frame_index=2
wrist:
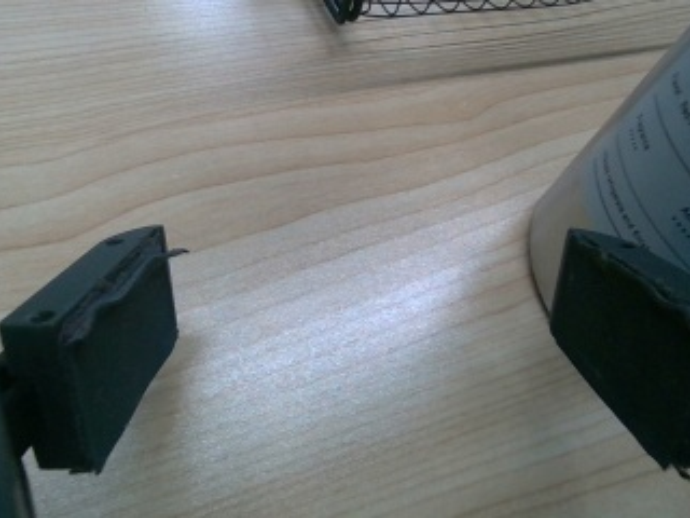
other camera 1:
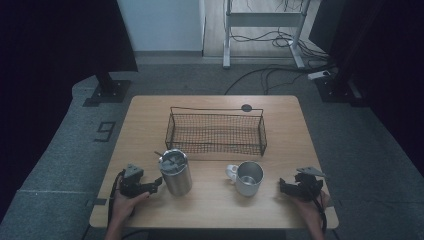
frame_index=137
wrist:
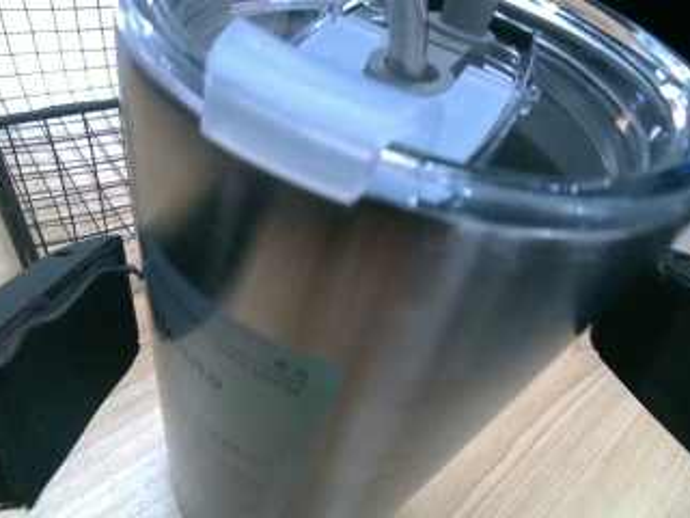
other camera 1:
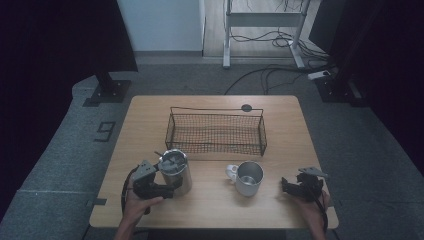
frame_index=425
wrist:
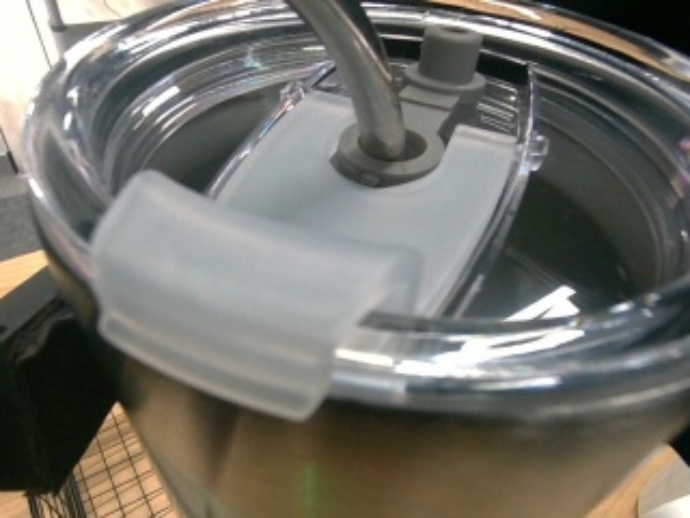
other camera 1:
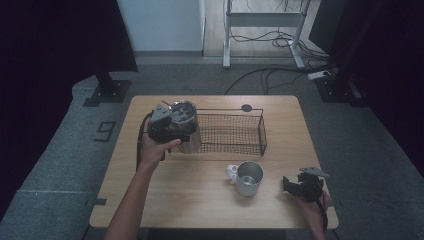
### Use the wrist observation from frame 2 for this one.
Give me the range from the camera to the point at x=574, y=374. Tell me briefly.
Roughly 12.2 cm.

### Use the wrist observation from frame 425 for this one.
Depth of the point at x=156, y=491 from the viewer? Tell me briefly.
That's 26.7 cm.

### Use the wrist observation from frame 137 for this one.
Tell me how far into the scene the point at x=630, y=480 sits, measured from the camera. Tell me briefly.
Depth: 20.4 cm.

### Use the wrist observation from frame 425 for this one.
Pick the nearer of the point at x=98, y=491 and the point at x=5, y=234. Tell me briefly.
The point at x=98, y=491 is closer to the camera.

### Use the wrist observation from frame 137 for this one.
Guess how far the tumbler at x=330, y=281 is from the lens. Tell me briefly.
Roughly 5.0 cm from the viewpoint.

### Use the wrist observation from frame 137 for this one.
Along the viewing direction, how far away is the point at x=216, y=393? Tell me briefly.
About 7.5 cm from the camera.

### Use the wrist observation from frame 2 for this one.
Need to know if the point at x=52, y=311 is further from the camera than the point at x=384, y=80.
no

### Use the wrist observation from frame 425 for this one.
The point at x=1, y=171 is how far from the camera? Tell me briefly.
I'd estimate 150.0 cm.

